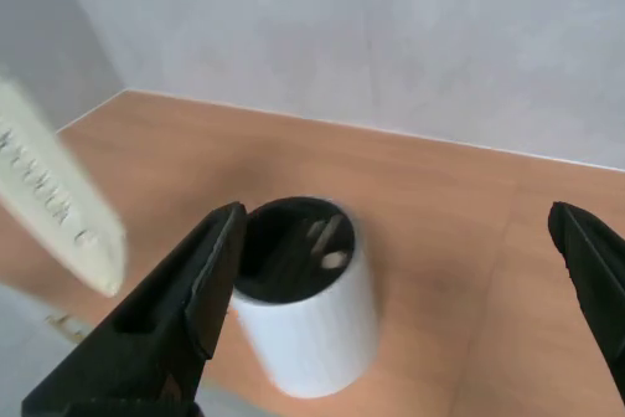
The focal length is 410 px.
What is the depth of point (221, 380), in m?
0.54
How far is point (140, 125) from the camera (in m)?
1.04
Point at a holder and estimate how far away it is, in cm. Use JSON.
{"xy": [310, 324], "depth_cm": 39.8}
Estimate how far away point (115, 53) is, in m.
1.08
